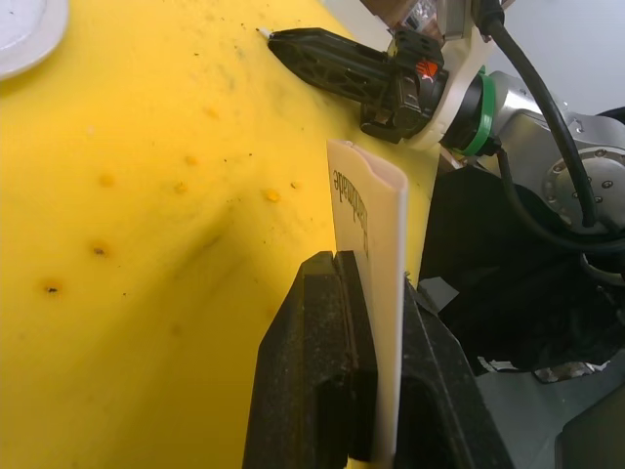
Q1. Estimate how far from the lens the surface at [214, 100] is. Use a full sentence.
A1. Judging by eye, the surface at [214, 100] is 16.9 centimeters from the camera.

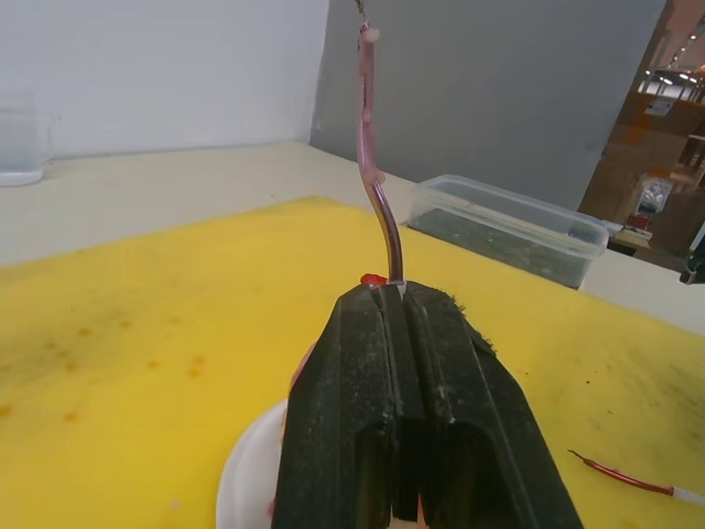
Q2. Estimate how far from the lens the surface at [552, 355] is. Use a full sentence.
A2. Judging by eye, the surface at [552, 355] is 31.8 centimeters from the camera.

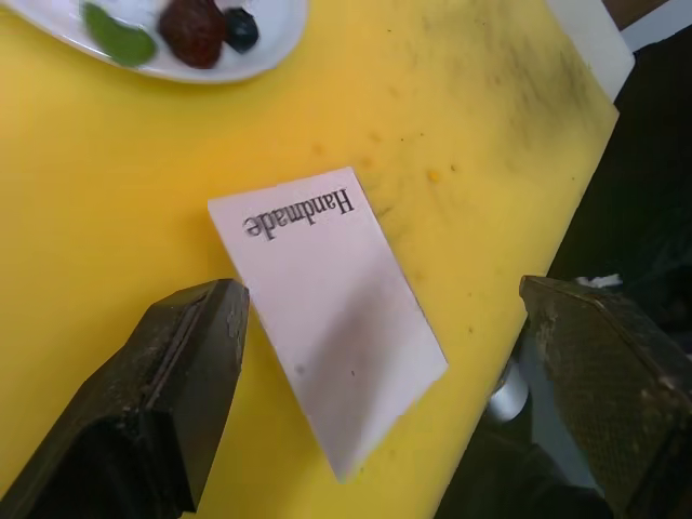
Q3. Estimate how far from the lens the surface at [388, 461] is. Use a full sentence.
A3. Judging by eye, the surface at [388, 461] is 14.6 centimeters from the camera.

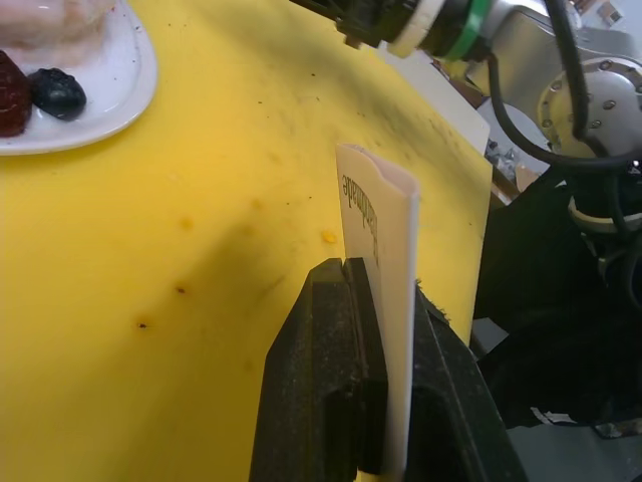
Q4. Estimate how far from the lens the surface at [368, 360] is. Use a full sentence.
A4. Judging by eye, the surface at [368, 360] is 6.2 centimeters from the camera.

